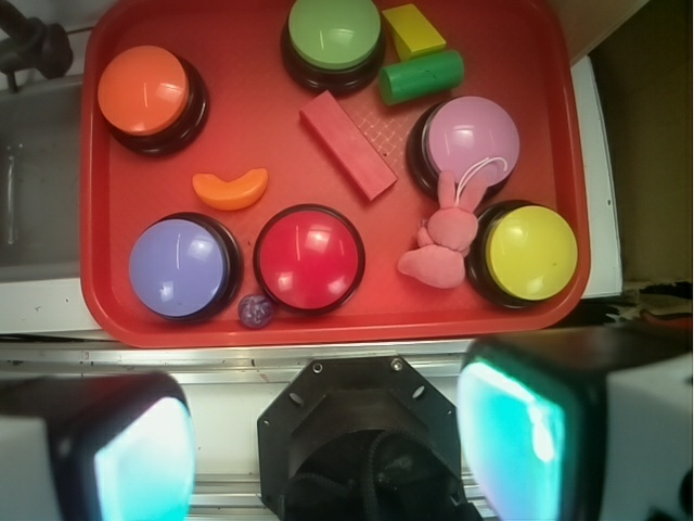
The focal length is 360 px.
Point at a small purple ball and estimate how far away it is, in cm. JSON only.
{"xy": [255, 310], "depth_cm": 27.6}
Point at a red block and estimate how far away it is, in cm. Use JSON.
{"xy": [347, 144], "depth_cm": 27.6}
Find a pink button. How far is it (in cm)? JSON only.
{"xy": [470, 140], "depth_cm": 25.7}
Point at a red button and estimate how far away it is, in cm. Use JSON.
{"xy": [310, 256], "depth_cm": 25.9}
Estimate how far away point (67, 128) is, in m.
0.297
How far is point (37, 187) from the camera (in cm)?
29.6
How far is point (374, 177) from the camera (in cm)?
27.6
